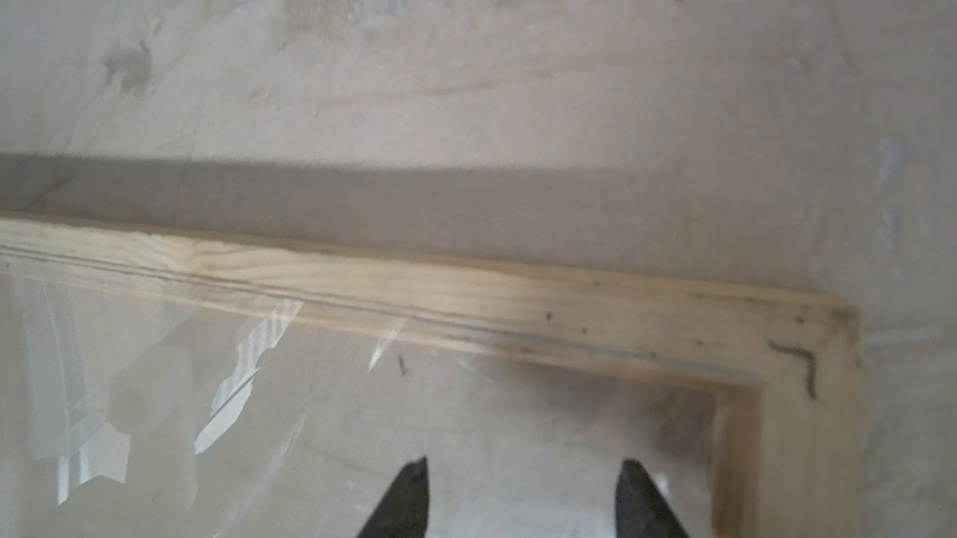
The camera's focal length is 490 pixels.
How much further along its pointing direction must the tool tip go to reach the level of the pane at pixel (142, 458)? Roughly 1.8 in.
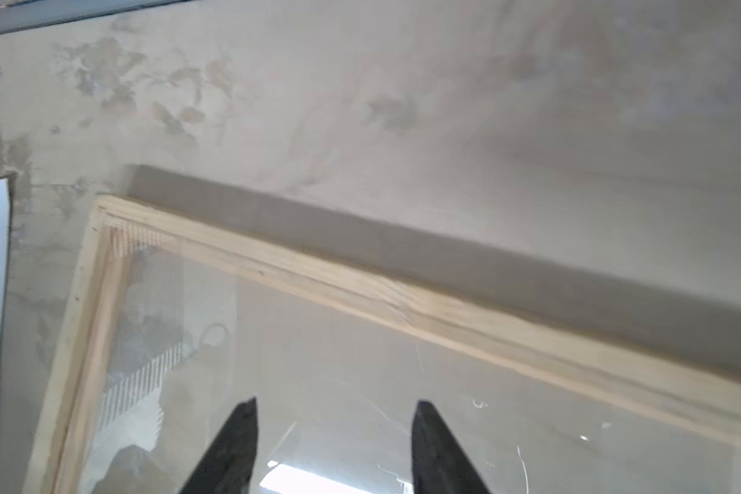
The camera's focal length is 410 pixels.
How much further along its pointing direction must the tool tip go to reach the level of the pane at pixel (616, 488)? Roughly 0.8 in.
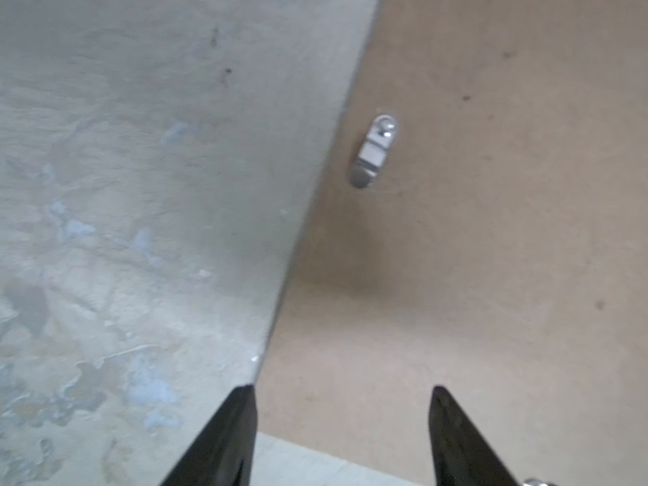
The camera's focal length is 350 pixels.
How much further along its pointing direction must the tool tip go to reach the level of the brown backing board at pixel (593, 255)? Roughly 1.6 in.
